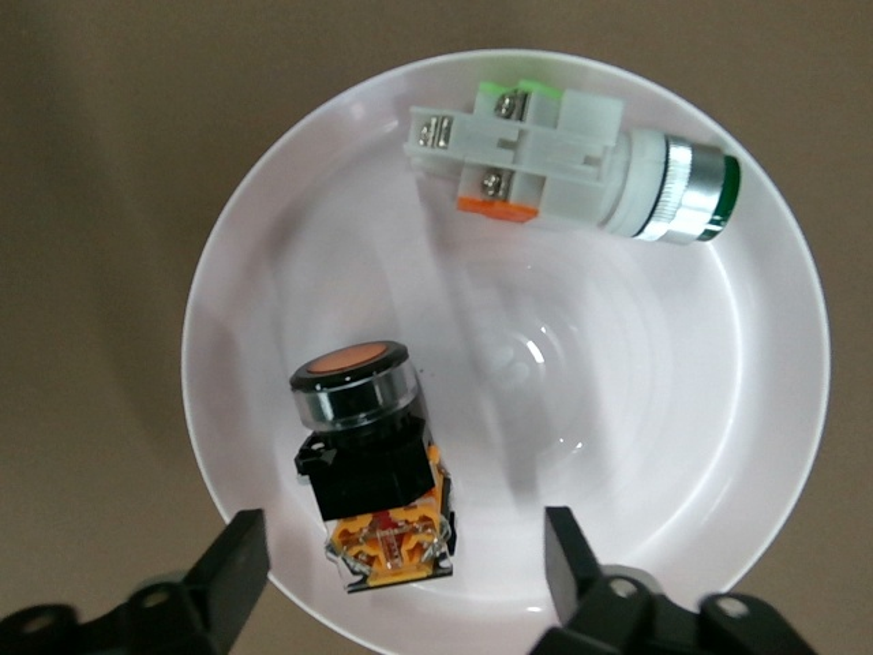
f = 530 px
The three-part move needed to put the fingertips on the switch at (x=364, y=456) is 1.0 centimeters to the left, 2.7 centimeters up and 1.5 centimeters back.
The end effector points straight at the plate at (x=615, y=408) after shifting 6.7 centimeters to the right and 3.4 centimeters up.
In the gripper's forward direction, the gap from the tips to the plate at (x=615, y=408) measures 0.7 centimeters.
